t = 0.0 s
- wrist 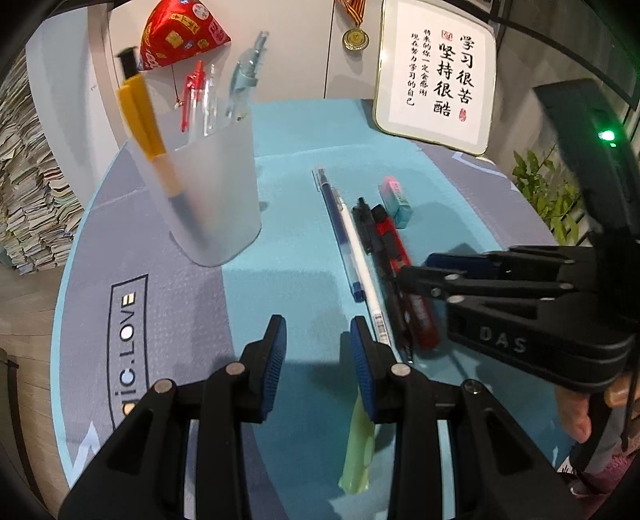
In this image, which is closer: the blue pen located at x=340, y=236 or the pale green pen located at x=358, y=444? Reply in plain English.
Between the blue pen located at x=340, y=236 and the pale green pen located at x=358, y=444, the one closer to the camera is the pale green pen.
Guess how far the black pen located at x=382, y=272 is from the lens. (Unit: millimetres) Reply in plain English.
In this image, the depth of the black pen located at x=382, y=272 is roughly 170 millimetres.
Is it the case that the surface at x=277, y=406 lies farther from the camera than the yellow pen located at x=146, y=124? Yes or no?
Yes
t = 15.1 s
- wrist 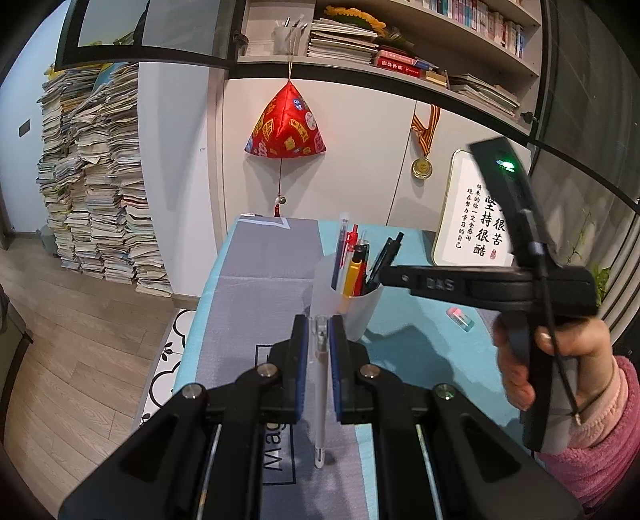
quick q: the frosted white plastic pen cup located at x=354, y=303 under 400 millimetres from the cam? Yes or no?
Yes
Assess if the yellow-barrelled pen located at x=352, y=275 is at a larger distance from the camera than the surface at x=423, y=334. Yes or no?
No
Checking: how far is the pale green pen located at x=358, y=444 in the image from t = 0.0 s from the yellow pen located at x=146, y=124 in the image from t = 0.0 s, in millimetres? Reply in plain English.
The pale green pen located at x=358, y=444 in the image from t = 0.0 s and the yellow pen located at x=146, y=124 in the image from t = 0.0 s sit about 182 millimetres from each other.
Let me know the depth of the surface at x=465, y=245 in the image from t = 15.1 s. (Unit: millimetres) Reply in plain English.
In camera coordinates, the surface at x=465, y=245 in the image from t = 15.1 s has a depth of 424 millimetres.
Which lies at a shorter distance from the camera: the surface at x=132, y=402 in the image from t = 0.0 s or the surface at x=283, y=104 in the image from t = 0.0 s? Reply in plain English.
When the surface at x=132, y=402 in the image from t = 0.0 s and the surface at x=283, y=104 in the image from t = 0.0 s are compared by distance to the camera, the closer is the surface at x=132, y=402 in the image from t = 0.0 s.
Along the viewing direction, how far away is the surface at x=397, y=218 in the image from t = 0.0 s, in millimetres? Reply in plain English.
The camera is separated from the surface at x=397, y=218 in the image from t = 0.0 s by 199 millimetres.
